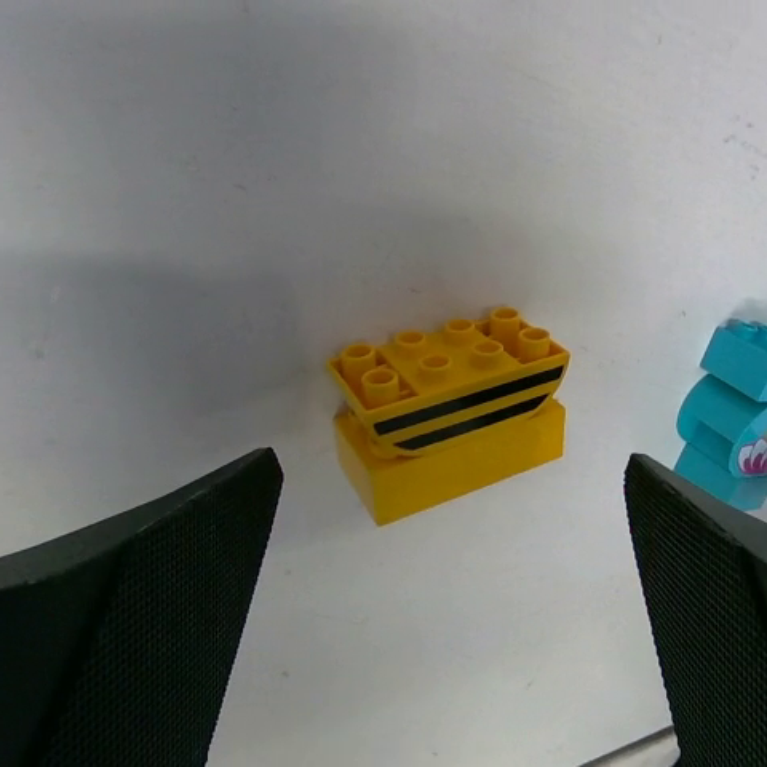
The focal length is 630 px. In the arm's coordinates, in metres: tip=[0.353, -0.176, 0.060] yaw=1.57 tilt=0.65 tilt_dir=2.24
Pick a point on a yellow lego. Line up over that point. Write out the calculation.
Yellow lego: at (453, 411)
Where the gripper would land: (418, 428)
Offset right in the image ≈ 0.011 m
Offset up in the image ≈ 0.002 m
Image right, in the arm's axes = (cos(yaw), sin(yaw)) = (cos(1.57), sin(1.57)) = (0.001, 1.000)
Image up, in the arm's axes = (-sin(yaw), cos(yaw)) = (-1.000, 0.001)
Move = offset right · image right + offset up · image up = 0.011 · (0.001, 1.000) + 0.002 · (-1.000, 0.001) = (-0.002, 0.011) m
New position = tip + move = (0.353, -0.176) + (-0.002, 0.011) = (0.351, -0.165) m
Length of the move = √((-0.002)² + 0.011²) = 0.011 m
Lined up before moving (within 0.02 m)? 0.011 < 0.02, so yes
